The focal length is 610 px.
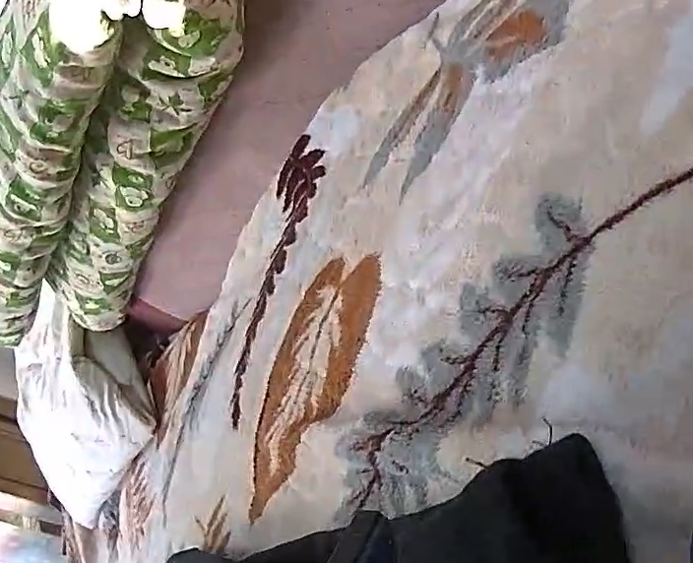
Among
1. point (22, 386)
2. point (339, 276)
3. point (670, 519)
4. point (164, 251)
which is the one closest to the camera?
point (670, 519)

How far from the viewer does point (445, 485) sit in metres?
0.183

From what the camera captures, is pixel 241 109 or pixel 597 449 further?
pixel 241 109

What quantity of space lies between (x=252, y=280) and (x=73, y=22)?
269 mm

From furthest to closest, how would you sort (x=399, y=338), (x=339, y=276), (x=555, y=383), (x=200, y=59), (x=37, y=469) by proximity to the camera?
(x=37, y=469), (x=200, y=59), (x=339, y=276), (x=399, y=338), (x=555, y=383)

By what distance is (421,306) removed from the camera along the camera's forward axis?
0.239m

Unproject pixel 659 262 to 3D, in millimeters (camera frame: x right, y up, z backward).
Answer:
(78, 6, -139)

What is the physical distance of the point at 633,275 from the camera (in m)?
0.145

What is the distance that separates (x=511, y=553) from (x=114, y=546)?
0.858 metres

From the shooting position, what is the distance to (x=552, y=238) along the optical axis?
179 millimetres

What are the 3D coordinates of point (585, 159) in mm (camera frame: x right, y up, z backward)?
(73, 40, -179)

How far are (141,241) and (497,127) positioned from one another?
39.7cm

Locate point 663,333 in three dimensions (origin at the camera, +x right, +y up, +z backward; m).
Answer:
(0.075, -0.011, -0.130)

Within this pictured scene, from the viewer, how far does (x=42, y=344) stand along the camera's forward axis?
0.932 meters

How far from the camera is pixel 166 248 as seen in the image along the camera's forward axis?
61.1 cm

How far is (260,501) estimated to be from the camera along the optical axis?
1.100 feet

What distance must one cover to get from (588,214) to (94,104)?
1.167 feet

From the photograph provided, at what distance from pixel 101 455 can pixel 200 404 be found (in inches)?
11.10

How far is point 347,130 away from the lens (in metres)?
0.421

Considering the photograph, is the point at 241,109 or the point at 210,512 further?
the point at 241,109

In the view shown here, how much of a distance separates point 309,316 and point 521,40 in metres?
0.190

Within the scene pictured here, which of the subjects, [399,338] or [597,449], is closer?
[597,449]

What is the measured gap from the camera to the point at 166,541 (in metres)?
0.536
